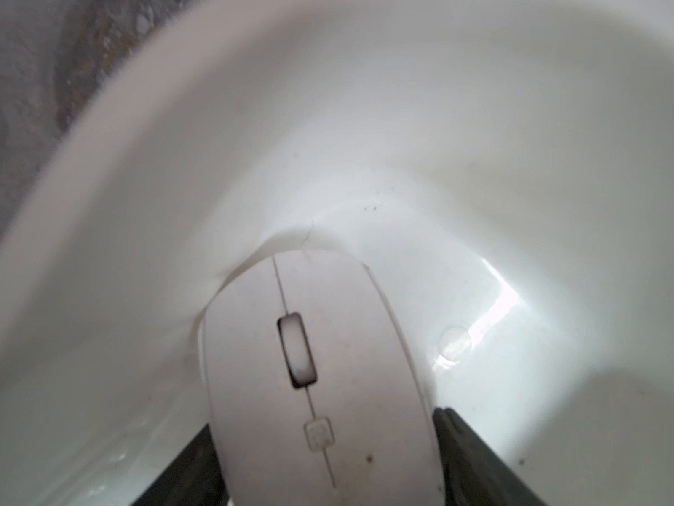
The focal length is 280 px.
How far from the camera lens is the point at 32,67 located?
3.34 inches

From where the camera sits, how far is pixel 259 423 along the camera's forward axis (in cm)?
7.0

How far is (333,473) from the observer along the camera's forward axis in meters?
0.068

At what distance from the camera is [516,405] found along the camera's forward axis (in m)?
0.102

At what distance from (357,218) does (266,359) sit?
0.047 metres

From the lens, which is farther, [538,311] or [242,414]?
[538,311]

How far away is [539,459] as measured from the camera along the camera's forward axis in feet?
0.344

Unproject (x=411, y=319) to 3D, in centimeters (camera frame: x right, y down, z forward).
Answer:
(2.5, 2.1, 9.6)

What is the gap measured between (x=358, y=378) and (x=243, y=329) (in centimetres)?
3.3

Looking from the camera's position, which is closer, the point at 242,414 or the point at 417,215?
the point at 242,414

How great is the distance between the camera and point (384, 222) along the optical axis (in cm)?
9.1

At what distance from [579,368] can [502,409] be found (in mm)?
30

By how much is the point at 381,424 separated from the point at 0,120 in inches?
5.48

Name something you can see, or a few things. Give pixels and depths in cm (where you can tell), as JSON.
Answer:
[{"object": "storage box", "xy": [418, 110]}, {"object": "white mouse", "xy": [317, 372], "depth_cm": 7.3}]

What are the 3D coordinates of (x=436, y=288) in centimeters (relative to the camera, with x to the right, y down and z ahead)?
(3.3, 1.1, 9.5)

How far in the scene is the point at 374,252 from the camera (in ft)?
0.303

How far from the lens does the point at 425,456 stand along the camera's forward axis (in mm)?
70
